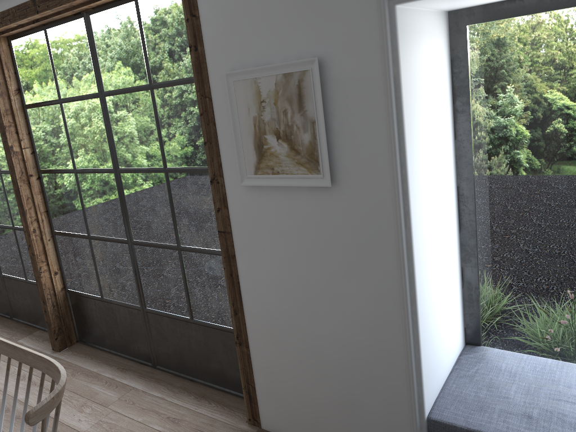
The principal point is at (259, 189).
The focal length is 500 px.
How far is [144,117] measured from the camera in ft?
8.55

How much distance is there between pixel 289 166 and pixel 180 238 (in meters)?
0.98

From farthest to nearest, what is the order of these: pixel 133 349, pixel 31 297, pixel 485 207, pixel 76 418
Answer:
pixel 31 297 > pixel 133 349 > pixel 76 418 > pixel 485 207

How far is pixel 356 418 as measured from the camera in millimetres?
2079

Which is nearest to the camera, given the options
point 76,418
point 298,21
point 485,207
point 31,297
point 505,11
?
point 298,21

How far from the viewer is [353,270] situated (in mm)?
1909

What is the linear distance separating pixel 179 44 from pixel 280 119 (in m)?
0.76

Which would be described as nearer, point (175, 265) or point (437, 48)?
point (437, 48)

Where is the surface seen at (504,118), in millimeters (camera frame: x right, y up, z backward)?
(993, 288, -2016)

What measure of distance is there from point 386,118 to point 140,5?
142cm

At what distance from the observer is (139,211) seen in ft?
9.25

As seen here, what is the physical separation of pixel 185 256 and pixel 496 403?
5.22ft

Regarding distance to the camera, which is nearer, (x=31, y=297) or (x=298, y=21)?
(x=298, y=21)

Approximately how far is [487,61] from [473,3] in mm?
256

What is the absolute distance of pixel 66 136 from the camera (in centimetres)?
305

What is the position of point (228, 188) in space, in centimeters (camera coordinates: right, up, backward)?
(-14, 0, -218)

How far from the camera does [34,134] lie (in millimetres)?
3265

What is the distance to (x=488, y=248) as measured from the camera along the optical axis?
2.18 m

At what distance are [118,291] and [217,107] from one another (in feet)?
5.25

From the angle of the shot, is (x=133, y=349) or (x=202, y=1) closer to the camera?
(x=202, y=1)

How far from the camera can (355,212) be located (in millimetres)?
1844

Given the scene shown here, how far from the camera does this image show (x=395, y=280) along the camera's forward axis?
1815 millimetres

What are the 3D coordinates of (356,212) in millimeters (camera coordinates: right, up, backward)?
(361, -87, -1840)
